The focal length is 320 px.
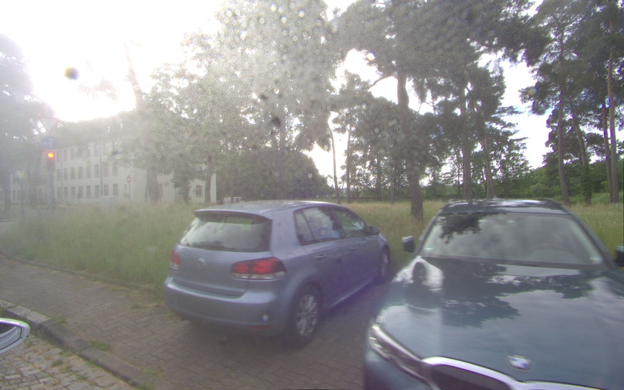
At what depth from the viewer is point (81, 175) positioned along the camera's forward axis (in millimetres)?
59539

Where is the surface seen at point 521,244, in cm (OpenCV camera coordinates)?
(236, 47, 361)

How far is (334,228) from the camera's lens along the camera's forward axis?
421 cm

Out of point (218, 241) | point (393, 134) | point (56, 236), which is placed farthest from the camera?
point (393, 134)

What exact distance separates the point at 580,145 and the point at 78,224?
5067cm

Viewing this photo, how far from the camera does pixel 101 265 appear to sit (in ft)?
19.5

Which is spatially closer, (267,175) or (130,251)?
(130,251)

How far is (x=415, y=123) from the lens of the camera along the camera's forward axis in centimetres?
782

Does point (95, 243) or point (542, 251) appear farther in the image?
point (95, 243)

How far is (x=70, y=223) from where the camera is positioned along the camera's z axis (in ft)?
25.5

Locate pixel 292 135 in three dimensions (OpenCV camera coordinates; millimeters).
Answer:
(-1577, -4904, 24630)

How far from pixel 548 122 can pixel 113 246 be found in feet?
169

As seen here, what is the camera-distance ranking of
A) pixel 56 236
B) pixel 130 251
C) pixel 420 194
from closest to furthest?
pixel 130 251
pixel 56 236
pixel 420 194

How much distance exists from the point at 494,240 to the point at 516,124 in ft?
168

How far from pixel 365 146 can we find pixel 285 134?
3185cm

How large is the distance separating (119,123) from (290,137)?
36.7ft

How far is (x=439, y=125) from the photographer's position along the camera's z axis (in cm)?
839

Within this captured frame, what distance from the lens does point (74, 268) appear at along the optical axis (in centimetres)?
634

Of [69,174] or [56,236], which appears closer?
[56,236]

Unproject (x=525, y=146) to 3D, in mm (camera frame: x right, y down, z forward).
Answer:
(29590, -7238, 44342)

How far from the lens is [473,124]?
1053 centimetres

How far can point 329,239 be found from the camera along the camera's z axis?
3.97 meters

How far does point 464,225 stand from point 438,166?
660 cm
